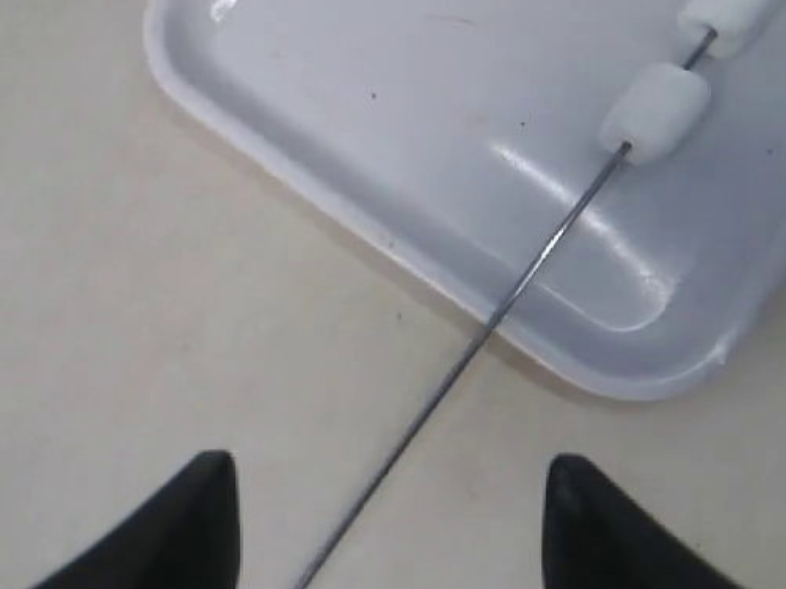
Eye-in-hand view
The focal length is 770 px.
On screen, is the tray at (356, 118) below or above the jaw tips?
above

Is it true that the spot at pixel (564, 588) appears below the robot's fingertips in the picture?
yes

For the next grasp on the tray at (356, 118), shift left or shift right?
left

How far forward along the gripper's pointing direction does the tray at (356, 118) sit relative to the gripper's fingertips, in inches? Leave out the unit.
5.2

